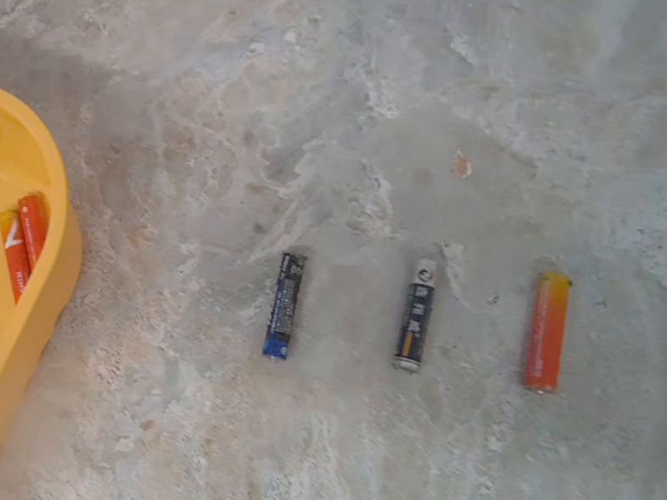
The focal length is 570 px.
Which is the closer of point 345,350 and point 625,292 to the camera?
point 345,350

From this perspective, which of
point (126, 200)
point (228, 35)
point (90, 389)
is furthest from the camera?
point (228, 35)

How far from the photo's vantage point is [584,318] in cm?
27.1

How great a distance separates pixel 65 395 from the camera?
232mm

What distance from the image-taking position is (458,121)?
28.5cm

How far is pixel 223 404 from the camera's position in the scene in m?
0.242

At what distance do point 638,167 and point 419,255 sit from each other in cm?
9.2

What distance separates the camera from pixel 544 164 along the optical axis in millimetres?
285

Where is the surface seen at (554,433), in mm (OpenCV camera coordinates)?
(79, 66, 259)

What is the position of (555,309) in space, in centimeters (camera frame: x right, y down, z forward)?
(7.9, 2.2, 26.2)

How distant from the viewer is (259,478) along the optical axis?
0.780 ft

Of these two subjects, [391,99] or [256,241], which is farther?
[391,99]

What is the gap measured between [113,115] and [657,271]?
236 millimetres

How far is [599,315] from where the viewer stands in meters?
0.272

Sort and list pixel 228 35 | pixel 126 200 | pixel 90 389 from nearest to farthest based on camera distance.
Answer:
1. pixel 90 389
2. pixel 126 200
3. pixel 228 35

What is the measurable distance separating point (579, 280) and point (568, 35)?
0.334 ft

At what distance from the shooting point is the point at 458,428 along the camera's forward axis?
25.4 cm

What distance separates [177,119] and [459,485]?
0.188 meters

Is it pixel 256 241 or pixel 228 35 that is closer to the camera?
pixel 256 241

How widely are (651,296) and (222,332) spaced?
167 millimetres

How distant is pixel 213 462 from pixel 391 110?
166mm

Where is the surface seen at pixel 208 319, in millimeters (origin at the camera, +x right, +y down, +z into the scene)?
(-55, 29, 249)

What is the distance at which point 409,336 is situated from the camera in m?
0.251
